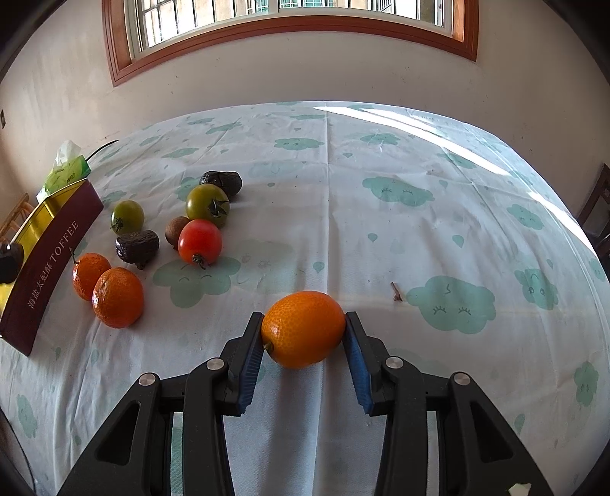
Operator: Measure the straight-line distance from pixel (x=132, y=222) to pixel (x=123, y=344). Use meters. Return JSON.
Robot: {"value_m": 0.111}
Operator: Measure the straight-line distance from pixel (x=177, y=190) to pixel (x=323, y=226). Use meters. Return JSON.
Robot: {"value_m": 0.170}
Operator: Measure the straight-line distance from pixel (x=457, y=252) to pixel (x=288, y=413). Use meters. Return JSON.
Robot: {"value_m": 0.163}
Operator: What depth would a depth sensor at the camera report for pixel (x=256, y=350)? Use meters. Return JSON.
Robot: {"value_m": 0.092}
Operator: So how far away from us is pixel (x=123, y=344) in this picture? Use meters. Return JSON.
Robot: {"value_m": 0.117}
